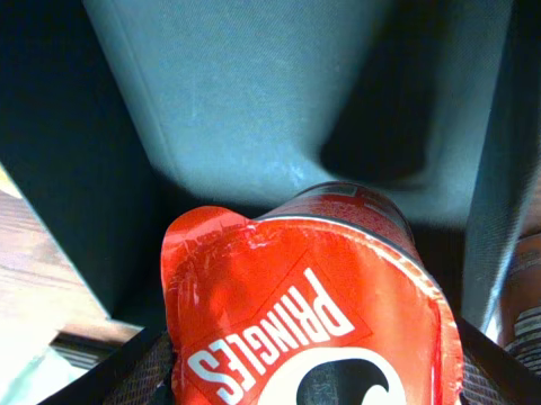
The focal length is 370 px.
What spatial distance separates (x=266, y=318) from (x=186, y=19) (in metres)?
0.15

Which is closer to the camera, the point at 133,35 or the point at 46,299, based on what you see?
the point at 133,35

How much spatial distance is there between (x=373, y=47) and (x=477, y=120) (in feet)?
0.18

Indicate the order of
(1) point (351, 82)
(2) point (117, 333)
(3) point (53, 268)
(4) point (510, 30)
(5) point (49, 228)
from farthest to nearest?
(2) point (117, 333) > (3) point (53, 268) > (5) point (49, 228) > (1) point (351, 82) > (4) point (510, 30)

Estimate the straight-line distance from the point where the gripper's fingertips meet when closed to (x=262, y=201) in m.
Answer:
0.14

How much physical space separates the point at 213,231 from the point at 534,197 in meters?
0.16

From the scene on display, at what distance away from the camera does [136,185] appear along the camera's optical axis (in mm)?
235

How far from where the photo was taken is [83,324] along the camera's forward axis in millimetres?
501

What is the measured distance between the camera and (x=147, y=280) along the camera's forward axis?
246 millimetres

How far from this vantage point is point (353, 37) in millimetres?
148

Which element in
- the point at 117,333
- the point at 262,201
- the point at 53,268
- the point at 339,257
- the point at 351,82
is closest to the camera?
the point at 339,257

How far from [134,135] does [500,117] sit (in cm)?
19.6

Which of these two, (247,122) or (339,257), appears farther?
(247,122)

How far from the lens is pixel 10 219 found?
0.38 metres

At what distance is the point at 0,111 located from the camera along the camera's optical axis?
0.520 feet

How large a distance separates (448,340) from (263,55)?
0.14 metres

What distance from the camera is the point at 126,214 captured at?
22.8 cm

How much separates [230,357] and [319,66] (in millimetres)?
128

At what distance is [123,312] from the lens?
226mm

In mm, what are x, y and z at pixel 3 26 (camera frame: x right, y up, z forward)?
(-108, 72, 157)

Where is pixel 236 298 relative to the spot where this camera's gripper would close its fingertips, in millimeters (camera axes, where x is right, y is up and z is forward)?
(-15, 14, -17)

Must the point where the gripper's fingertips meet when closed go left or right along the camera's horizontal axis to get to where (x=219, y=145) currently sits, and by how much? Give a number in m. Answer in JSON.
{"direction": "left", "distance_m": 0.036}

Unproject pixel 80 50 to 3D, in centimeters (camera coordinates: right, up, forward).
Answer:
(-9.4, 7.6, 18.9)

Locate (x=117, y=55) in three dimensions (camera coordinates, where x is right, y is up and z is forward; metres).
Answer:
(-0.081, 0.079, 0.201)

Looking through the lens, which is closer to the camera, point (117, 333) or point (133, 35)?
point (133, 35)

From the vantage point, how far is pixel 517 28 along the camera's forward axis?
0.12 m

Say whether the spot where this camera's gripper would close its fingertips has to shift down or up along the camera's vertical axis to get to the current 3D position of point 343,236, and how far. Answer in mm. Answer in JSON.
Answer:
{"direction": "up", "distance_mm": 27}
